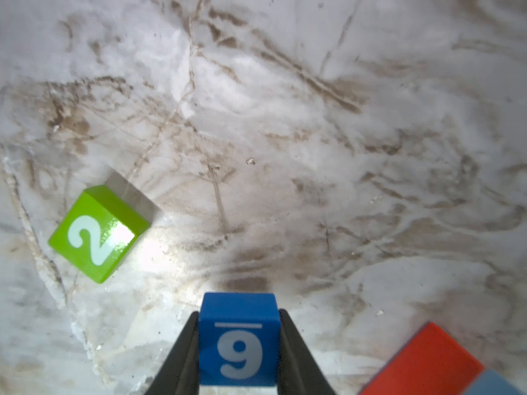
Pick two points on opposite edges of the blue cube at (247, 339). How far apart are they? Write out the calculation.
Physical size ~ 2.9 cm
Opposite edges: (199, 338), (279, 340)
Apparent size = sqrt((279 - 199)**2 + (340 - 338)**2) = 80 px
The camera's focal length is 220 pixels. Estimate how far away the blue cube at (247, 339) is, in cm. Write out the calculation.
Depth = focal length * physical size / apparent size = 220 * 2.9 / 80 = 8.0 cm
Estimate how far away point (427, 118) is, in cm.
10.3
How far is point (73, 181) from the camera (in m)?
0.108
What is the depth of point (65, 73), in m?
0.100
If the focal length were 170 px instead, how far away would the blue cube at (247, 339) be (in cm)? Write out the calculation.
Depth = focal length * physical size / apparent size = 170 * 2.9 / 80 = 6.2 cm
